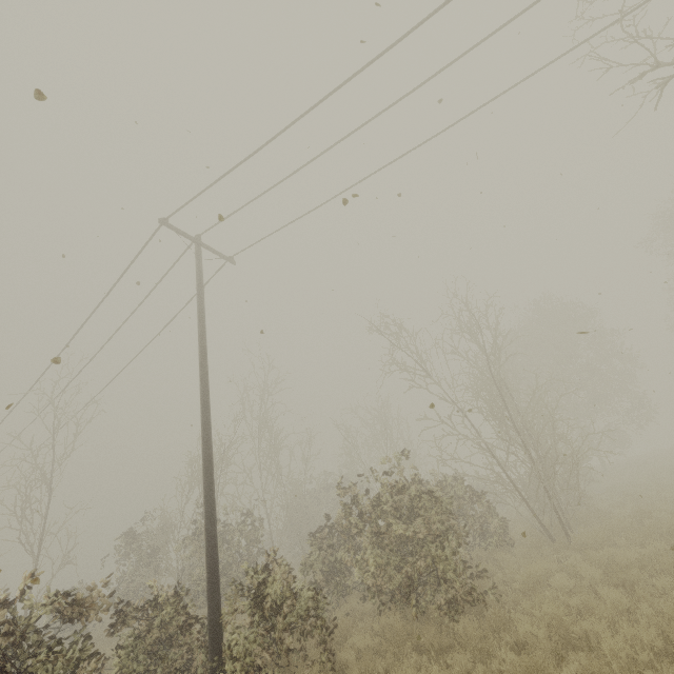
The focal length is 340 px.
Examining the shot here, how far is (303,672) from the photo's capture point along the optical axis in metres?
6.57

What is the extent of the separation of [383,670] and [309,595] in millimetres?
1859

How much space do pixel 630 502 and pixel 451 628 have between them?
1151 cm

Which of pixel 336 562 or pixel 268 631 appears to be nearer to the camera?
pixel 268 631

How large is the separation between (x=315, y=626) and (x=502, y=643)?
11.9 feet

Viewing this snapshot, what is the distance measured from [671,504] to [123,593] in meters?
24.0

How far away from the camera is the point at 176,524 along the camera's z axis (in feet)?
55.0

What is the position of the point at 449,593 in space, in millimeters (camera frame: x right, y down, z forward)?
(2410, 5511, 7242)

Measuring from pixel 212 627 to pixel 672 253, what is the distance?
33.2 meters

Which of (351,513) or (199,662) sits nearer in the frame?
(199,662)

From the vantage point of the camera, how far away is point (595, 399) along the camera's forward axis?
84.3ft

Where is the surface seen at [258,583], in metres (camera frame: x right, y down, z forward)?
(-1.68, 5.27, 7.20)

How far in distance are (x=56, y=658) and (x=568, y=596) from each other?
9175 mm

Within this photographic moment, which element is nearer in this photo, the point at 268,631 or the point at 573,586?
the point at 268,631

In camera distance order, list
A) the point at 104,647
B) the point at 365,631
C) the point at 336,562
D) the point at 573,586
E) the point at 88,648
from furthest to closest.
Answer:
the point at 104,647, the point at 336,562, the point at 365,631, the point at 573,586, the point at 88,648

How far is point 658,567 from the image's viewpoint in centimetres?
712

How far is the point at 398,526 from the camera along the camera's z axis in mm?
8344

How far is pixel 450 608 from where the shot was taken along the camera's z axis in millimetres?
7168

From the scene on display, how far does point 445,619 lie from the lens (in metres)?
6.88

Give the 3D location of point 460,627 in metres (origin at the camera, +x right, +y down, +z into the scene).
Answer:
(2.44, 5.71, 6.64)

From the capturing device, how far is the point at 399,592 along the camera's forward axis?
26.2ft

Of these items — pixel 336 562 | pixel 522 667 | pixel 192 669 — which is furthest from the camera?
pixel 336 562

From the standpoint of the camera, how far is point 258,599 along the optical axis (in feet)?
23.3
